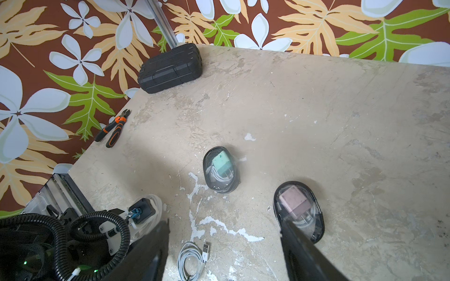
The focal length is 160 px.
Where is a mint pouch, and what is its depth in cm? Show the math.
Location: (226, 190)
Endpoints: (212, 148), (227, 193)
Apparent size = sqrt((227 - 212)^2 + (193 - 148)^2) = 47 px
Actual size: about 10.7 cm
Depth = focal length * actual size / apparent size = 160 * 10.7 / 47 = 36.4 cm
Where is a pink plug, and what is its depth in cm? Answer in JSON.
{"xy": [293, 203], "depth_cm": 29.1}
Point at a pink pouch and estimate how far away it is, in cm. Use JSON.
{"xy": [316, 231], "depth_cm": 26.6}
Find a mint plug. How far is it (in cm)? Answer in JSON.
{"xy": [220, 162], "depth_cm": 37.6}
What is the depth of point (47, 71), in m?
0.499
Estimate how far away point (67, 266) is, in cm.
18.8
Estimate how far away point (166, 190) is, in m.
0.423
